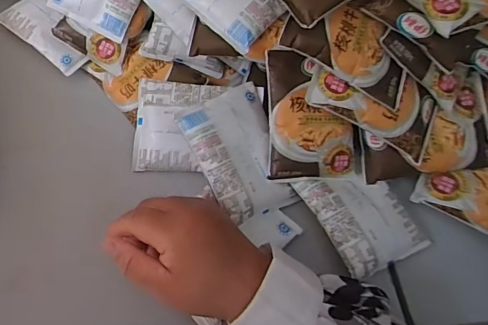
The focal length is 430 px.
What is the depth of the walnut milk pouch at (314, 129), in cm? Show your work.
Edges: (290, 50), (290, 180)
Real size ≈ 12.8 cm
Size in pixels = 180 - 50 = 130 px
Depth = focal length × real size / size in pixels = 430 × 12.8 / 130 = 42.3 cm
